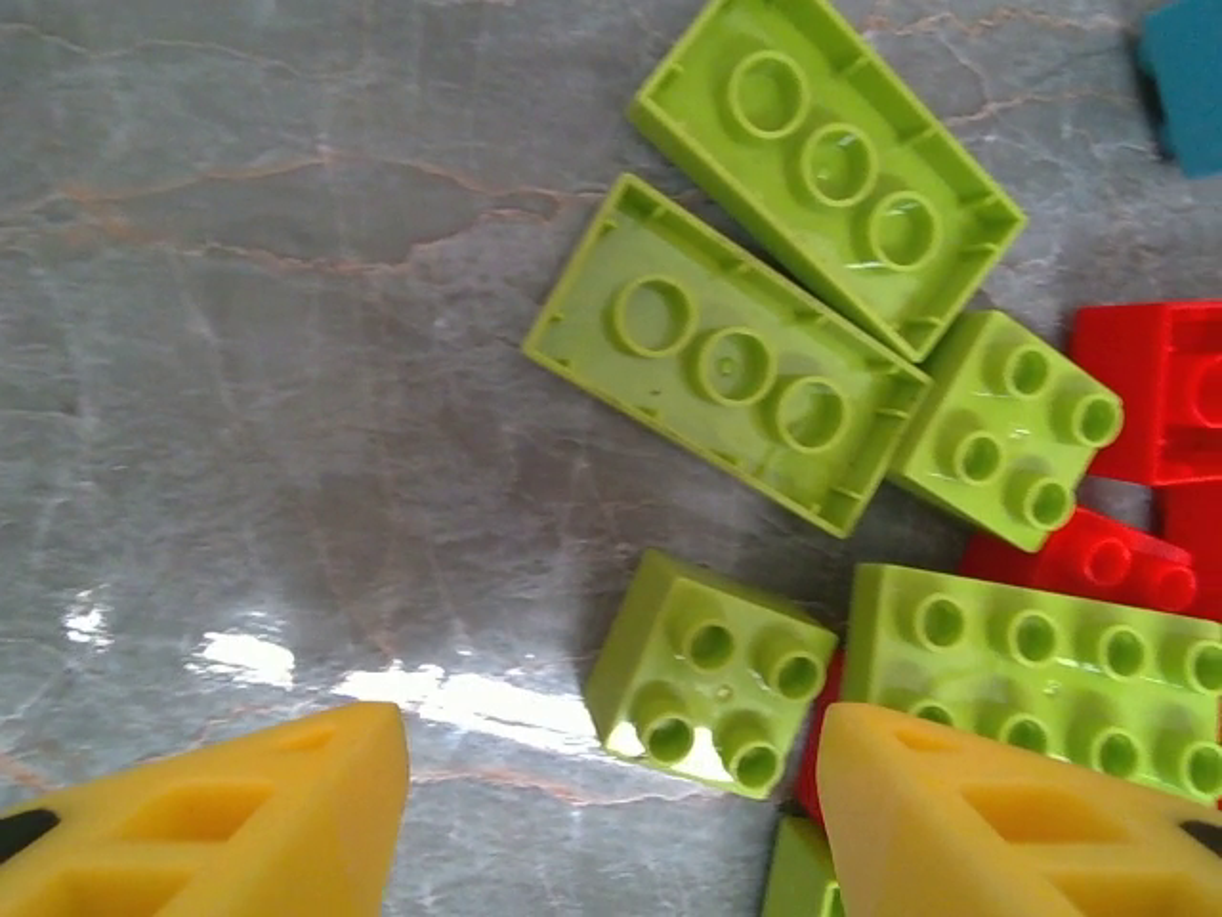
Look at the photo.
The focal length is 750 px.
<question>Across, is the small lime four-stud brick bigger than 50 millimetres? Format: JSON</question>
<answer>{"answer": false}</answer>
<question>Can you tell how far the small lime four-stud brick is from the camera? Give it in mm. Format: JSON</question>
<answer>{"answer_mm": 118}</answer>
